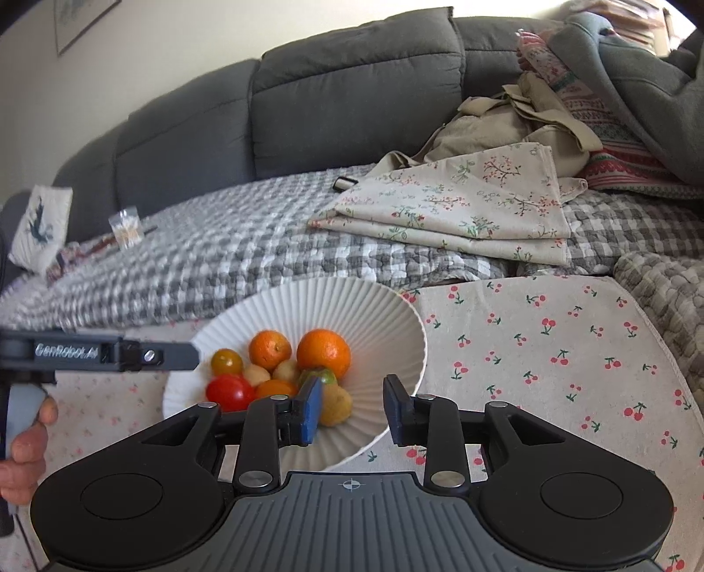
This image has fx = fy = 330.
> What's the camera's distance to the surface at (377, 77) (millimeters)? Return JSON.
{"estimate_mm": 661}
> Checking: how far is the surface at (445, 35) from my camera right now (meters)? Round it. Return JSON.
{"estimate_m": 0.60}
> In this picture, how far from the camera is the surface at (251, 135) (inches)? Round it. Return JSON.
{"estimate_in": 32}
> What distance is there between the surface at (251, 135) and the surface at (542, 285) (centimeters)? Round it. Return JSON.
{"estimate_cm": 86}
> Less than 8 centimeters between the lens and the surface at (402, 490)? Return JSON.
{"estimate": true}
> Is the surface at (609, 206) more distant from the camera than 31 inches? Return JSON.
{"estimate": false}
